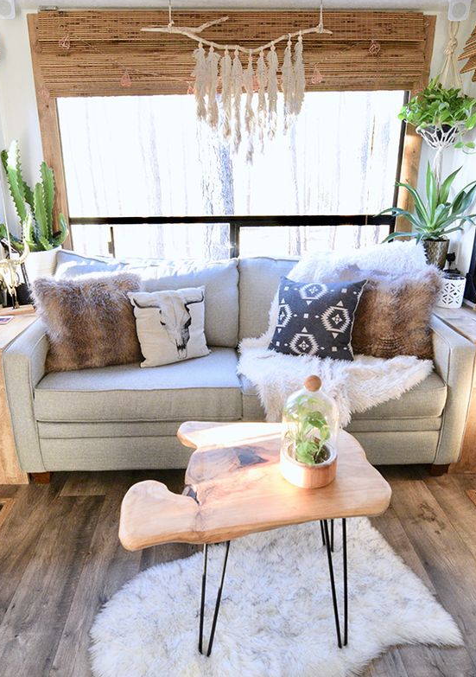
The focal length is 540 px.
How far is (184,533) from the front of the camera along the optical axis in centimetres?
138

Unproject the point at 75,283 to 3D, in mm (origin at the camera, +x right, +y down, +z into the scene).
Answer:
(-767, -258, 2546)

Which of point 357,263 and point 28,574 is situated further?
point 357,263

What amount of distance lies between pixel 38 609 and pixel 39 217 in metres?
2.02

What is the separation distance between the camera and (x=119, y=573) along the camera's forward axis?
1.92 m

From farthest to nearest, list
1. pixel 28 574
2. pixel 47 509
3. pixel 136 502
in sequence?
pixel 47 509 → pixel 28 574 → pixel 136 502

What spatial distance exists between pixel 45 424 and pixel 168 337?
68cm

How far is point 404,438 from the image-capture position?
7.91ft

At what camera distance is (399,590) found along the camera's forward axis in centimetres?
181

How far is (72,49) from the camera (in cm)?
291

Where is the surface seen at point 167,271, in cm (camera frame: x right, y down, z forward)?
(-37, -35, 282)

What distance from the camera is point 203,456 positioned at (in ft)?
5.62

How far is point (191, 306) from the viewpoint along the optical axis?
2.66 m

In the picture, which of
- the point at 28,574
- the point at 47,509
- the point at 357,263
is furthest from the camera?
the point at 357,263

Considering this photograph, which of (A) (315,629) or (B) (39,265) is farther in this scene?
(B) (39,265)

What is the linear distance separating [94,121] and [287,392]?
1.98 meters

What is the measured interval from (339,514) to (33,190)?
251 cm

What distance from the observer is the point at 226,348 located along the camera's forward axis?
9.30ft

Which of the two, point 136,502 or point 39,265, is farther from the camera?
point 39,265

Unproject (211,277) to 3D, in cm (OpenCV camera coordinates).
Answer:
(-14, -32, 283)

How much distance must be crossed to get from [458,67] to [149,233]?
1.96 meters

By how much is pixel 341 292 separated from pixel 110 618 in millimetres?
1656

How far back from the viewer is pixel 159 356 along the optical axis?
253cm
